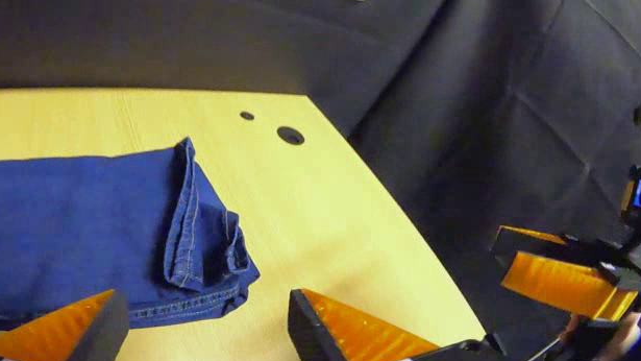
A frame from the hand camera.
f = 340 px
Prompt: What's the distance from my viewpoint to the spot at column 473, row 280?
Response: roughly 33.1 inches

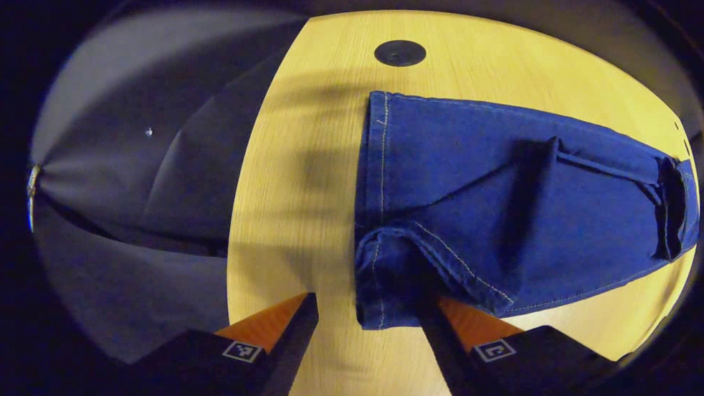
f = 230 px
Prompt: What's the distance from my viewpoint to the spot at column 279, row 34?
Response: roughly 8.9 inches

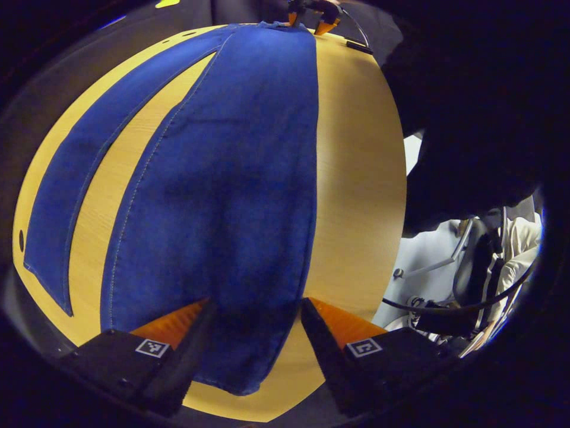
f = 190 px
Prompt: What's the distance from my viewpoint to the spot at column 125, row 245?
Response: roughly 4.7 inches

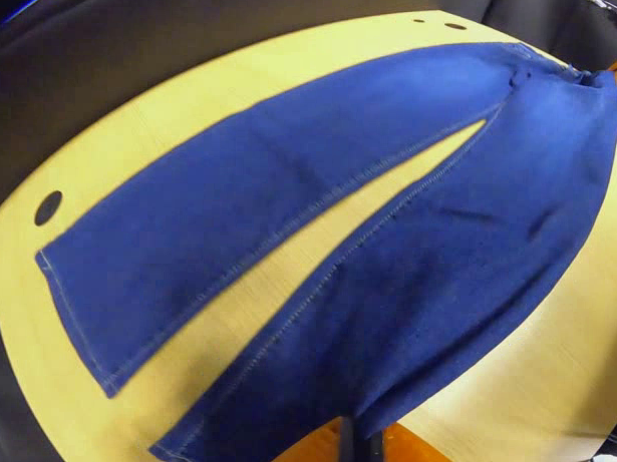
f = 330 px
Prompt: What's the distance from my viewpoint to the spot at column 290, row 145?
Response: roughly 11.3 inches

